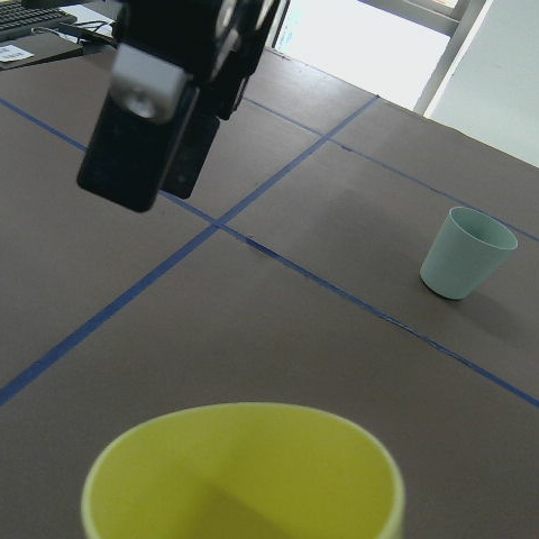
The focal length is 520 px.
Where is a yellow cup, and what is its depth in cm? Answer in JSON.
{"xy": [243, 471], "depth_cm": 16.6}
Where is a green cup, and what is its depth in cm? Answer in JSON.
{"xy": [473, 244], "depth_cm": 54.2}
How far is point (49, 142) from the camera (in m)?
0.61
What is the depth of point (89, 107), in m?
0.71
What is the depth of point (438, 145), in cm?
101.7
